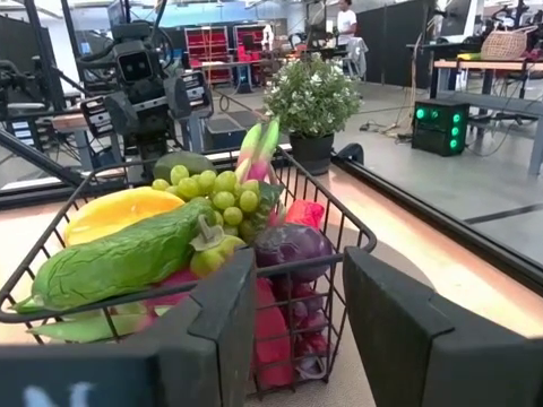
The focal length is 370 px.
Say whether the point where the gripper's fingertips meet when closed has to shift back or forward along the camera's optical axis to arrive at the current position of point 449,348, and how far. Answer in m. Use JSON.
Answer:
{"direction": "back", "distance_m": 0.052}

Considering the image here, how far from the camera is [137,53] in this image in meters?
0.578

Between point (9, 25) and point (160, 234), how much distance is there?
4103 millimetres

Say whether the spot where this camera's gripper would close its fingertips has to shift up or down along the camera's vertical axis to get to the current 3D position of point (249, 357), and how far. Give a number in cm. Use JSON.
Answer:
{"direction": "down", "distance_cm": 1.9}

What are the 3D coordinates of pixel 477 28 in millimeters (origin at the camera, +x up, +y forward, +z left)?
(1678, 3495, -1981)

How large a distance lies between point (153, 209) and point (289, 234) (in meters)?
0.124

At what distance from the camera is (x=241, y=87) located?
4.982 metres

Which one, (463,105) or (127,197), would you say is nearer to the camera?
(127,197)

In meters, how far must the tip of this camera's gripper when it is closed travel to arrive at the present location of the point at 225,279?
0.034

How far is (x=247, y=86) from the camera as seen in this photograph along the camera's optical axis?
4992 millimetres

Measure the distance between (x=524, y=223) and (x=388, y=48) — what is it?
3.670 meters

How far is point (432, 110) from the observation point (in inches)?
125.43

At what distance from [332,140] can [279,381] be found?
1.717ft

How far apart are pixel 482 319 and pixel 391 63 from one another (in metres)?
5.569

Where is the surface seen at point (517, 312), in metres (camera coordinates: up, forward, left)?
(-0.101, 0.337, -0.227)

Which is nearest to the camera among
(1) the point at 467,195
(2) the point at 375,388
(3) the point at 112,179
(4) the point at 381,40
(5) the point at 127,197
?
(2) the point at 375,388

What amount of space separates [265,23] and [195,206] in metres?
5.115

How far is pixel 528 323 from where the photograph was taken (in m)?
0.325

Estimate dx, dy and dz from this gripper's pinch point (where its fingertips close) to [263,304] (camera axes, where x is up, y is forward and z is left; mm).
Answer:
(-52, 145, 15)

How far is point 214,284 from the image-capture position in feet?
0.257

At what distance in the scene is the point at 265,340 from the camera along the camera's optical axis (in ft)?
0.868

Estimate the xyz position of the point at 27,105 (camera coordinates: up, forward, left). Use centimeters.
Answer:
(49.3, 180.7, 123.0)

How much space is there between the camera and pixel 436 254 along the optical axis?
17.35 inches

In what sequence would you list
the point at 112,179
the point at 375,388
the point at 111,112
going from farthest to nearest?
the point at 112,179 → the point at 111,112 → the point at 375,388

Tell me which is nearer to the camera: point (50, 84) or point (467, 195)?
point (50, 84)

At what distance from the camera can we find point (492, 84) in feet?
10.379
